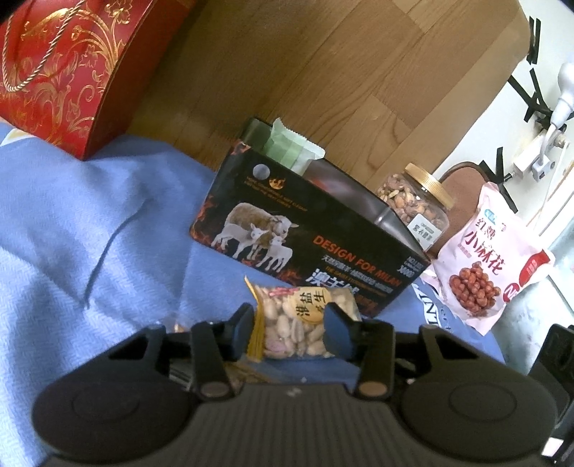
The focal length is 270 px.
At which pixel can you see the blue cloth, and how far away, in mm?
[90,223], 132 mm

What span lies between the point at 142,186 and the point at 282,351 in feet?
0.535

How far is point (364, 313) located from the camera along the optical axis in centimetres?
25.7

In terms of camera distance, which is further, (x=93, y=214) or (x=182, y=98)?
(x=182, y=98)

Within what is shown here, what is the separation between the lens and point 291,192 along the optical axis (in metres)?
0.177

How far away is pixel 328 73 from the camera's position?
0.272 m

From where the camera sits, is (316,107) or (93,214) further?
(316,107)

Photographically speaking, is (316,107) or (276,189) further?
(316,107)

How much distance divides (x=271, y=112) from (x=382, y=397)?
0.320 metres

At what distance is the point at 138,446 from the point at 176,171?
0.243 m

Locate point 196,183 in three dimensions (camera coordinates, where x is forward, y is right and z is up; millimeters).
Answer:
(243, -94, 62)

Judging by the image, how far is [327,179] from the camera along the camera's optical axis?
0.992 ft

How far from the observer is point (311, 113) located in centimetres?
30.7

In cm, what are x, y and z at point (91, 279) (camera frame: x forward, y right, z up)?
(11.3, -10.9, -1.7)

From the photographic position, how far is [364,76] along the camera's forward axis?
27.6 cm

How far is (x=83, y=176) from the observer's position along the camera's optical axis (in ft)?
0.497

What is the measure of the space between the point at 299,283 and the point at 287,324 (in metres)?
0.062

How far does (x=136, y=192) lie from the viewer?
17.6 centimetres
